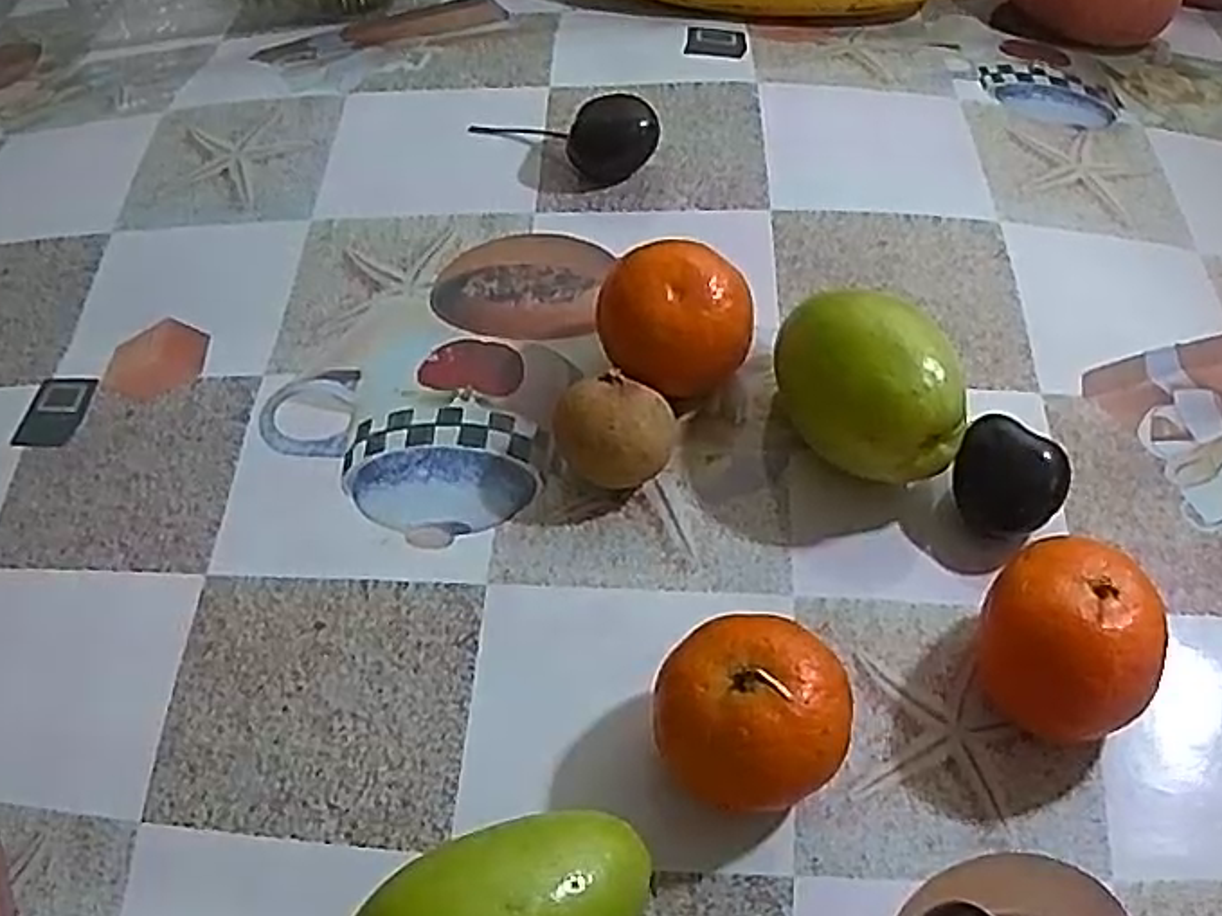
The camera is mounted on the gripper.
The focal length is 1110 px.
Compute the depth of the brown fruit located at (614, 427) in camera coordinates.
about 226 millimeters
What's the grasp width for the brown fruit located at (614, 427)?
about 26 millimeters
